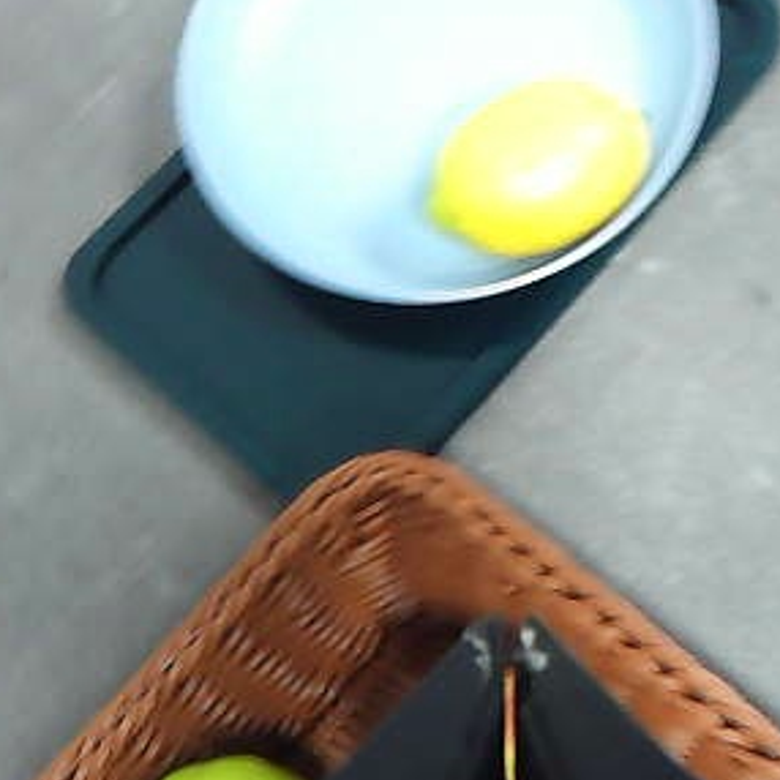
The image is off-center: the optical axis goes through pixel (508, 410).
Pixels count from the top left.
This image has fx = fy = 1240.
### Assuming the axes x forward, y left, z up, what is the location of the lemon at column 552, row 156 in centimeters relative to the camera?
[41.7, -1.5, 8.6]

